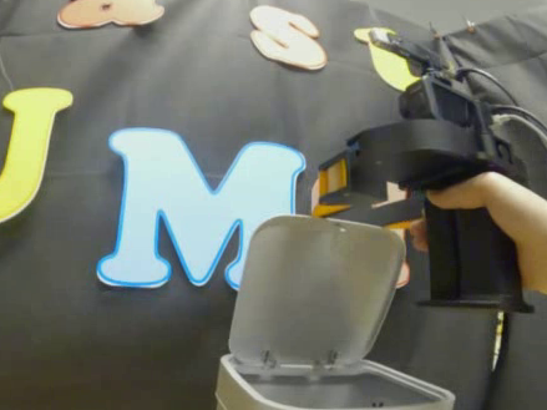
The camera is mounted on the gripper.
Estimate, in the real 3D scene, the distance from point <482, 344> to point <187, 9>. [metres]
1.333 meters
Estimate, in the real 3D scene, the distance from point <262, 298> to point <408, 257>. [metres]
0.581 meters
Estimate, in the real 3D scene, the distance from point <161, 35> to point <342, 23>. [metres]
0.624 meters
